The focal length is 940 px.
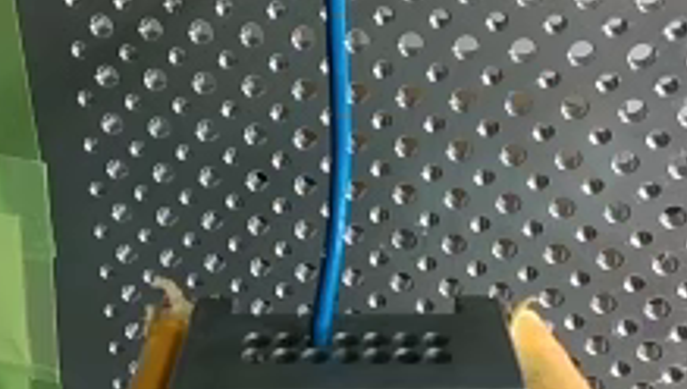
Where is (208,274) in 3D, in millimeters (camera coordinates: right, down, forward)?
(-58, 34, 403)

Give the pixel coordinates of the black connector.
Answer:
[346,368]

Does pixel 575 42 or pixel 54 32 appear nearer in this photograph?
pixel 575 42

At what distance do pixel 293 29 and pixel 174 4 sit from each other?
0.151ft

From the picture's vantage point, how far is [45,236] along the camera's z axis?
41.0 centimetres

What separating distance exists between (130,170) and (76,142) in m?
0.024

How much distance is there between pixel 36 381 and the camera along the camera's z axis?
446mm

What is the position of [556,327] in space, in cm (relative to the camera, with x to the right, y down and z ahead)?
(8.6, 5.4, 38.3)

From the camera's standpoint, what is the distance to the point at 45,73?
376 millimetres

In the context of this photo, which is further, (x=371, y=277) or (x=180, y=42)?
(x=371, y=277)

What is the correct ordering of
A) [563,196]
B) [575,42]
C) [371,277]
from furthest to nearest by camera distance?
[371,277], [563,196], [575,42]

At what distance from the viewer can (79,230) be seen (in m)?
0.405

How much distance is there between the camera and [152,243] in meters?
0.401

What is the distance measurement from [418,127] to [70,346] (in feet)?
0.648

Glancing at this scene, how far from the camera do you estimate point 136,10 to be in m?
0.358

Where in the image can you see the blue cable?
(337, 76)

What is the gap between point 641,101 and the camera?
0.338 meters

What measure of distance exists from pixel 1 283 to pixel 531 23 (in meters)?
0.260

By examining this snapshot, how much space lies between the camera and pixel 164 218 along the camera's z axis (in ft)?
1.303
